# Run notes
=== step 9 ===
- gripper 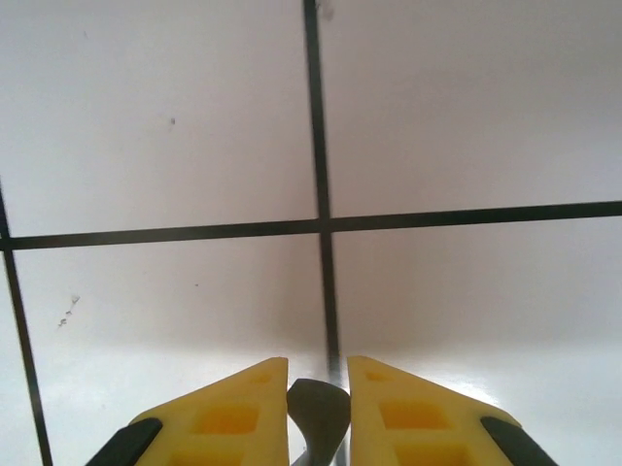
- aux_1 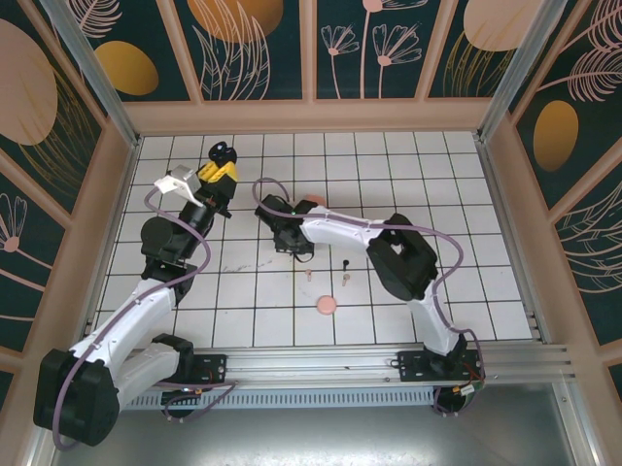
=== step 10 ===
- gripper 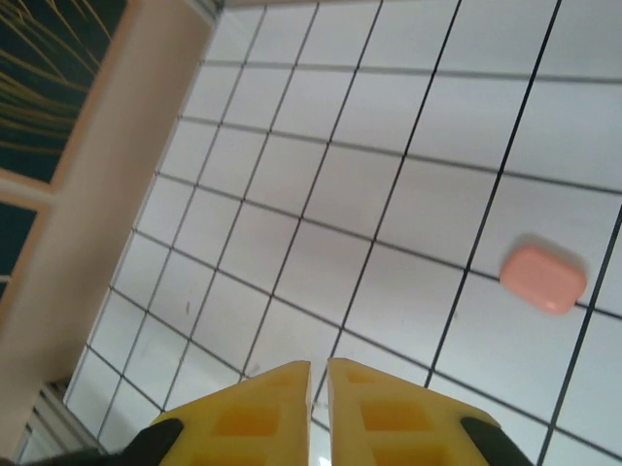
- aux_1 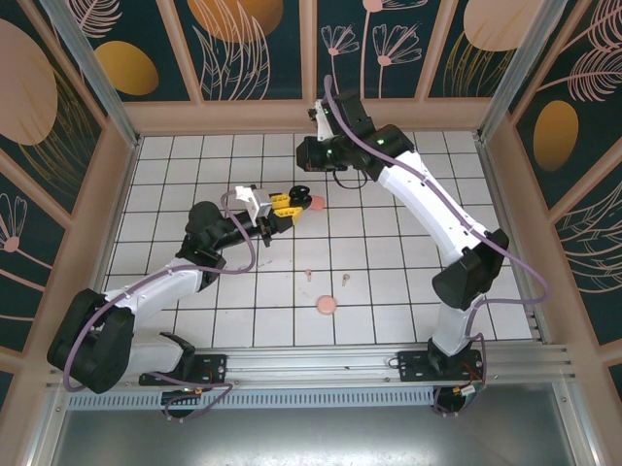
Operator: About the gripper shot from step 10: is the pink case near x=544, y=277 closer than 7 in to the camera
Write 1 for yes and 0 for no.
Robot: 0
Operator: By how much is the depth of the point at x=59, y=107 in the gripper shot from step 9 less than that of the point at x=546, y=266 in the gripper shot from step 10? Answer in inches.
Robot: 8.0 in
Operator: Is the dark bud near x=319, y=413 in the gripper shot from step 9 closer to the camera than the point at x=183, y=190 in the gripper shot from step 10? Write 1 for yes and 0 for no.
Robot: 1
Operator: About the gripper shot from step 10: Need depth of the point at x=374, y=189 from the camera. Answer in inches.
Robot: 17.0 in
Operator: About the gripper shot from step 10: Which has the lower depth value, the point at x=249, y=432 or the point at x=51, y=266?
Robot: the point at x=249, y=432
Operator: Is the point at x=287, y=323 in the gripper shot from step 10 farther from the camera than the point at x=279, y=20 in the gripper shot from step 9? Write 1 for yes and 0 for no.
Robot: 1
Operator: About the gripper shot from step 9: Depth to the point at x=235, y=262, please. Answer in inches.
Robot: 4.4 in
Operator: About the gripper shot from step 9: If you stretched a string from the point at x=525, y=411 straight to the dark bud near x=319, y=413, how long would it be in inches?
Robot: 2.4 in
